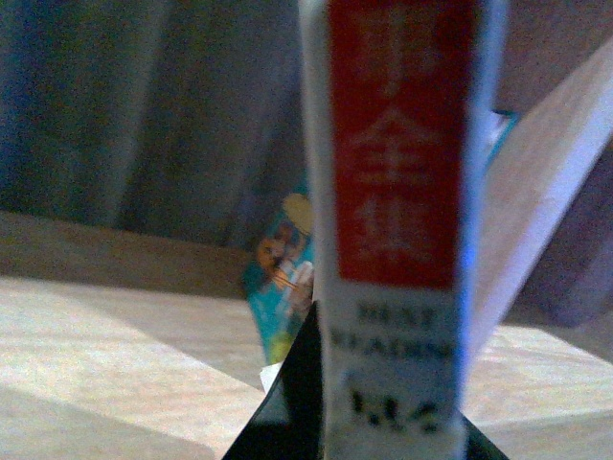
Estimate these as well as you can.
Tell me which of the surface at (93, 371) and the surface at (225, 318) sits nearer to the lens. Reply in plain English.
Going with the surface at (93, 371).
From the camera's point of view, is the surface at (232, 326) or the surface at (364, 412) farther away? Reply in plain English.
The surface at (232, 326) is deeper.
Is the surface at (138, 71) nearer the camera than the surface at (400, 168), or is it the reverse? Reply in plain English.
Going with the surface at (400, 168).
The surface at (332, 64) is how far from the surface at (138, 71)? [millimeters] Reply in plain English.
Approximately 460 millimeters.
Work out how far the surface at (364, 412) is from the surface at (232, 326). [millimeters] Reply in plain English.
About 289 millimeters.
